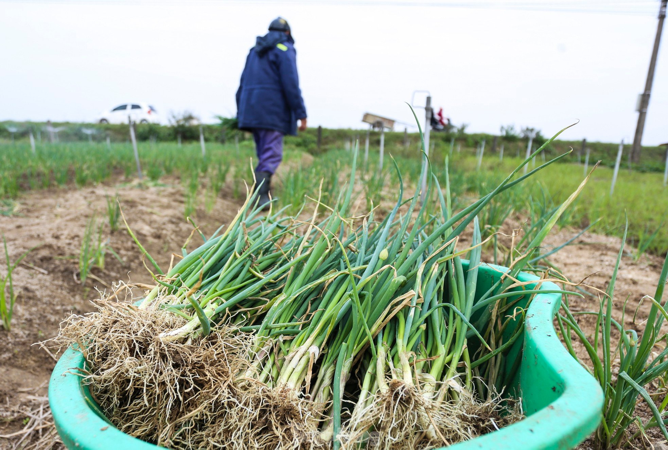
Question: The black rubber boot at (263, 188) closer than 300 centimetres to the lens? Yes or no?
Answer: No

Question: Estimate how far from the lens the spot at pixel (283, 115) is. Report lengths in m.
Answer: Somewhere near 4.067 metres.

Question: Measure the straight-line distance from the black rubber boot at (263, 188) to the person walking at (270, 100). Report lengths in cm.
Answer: Around 76.7 centimetres.

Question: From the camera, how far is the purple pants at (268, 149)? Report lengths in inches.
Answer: About 160.1 inches.

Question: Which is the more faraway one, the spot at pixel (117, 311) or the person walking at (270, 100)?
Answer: The farther one is the person walking at (270, 100).

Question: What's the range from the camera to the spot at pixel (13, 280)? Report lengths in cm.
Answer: 223.2 centimetres.

